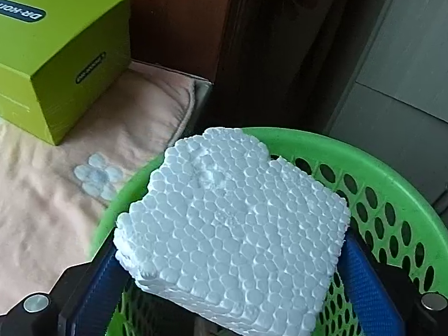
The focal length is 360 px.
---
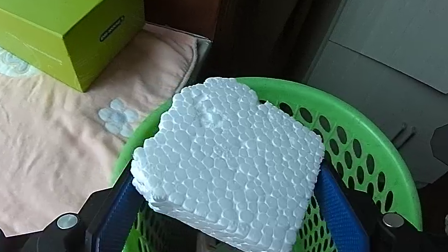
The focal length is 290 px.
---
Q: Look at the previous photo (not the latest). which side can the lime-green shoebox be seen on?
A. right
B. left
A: B. left
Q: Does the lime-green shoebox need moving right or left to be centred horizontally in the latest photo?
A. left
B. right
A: B. right
